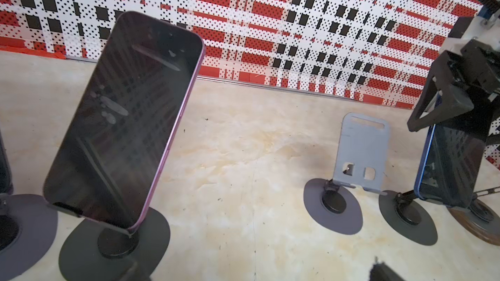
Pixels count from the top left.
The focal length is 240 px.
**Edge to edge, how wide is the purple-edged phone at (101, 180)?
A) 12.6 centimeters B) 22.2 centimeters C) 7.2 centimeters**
C

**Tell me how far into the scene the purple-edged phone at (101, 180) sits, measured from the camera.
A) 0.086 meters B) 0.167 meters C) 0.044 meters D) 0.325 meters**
B

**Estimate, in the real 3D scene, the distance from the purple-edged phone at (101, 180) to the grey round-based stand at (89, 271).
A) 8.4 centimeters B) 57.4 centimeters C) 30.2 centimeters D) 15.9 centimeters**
A

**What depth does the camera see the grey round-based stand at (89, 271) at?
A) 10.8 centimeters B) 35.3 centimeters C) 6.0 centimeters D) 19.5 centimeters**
D

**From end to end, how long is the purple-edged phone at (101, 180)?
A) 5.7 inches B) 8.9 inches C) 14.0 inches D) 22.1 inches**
A

